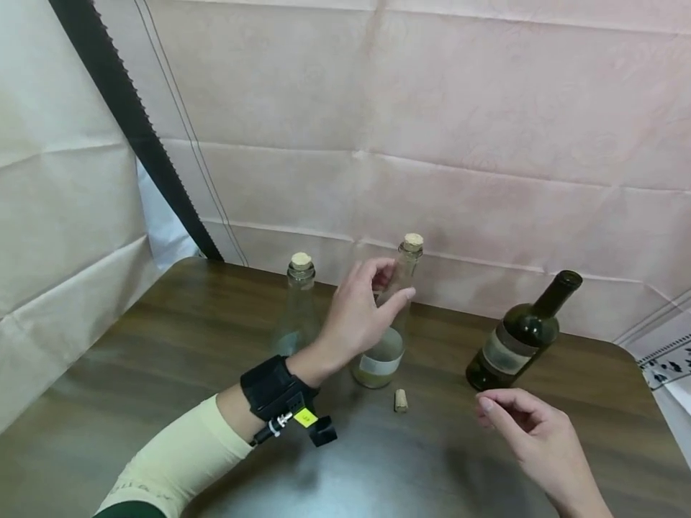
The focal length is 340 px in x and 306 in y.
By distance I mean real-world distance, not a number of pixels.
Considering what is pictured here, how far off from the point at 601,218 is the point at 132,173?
2.385 ft

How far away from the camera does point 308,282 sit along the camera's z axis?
0.397 meters

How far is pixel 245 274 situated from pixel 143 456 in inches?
19.35

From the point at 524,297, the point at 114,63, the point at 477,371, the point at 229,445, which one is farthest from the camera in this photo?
the point at 524,297

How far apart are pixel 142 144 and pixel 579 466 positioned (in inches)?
27.68

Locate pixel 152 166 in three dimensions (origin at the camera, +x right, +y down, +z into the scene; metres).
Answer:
(-0.314, -0.167, 0.554)

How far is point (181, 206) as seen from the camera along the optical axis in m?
0.633

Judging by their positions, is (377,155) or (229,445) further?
(377,155)

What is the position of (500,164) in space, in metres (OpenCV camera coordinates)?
(0.209, -0.142, 0.460)

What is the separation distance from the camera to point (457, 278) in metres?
0.668

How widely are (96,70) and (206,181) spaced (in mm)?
202

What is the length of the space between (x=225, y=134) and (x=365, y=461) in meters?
0.560

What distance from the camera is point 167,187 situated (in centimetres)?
59.5

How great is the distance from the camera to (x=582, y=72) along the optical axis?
1.199ft

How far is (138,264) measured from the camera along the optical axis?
2.166 ft

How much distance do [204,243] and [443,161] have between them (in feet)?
1.729

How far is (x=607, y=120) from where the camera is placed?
1.302 ft

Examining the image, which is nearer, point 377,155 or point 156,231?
point 377,155

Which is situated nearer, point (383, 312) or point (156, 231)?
point (383, 312)

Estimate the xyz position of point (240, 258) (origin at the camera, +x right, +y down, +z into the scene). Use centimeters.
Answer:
(-23.4, -0.2, 76.5)

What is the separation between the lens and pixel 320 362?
1.177 feet

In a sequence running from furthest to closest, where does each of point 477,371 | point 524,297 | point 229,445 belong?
point 524,297, point 477,371, point 229,445

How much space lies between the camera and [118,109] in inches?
18.62
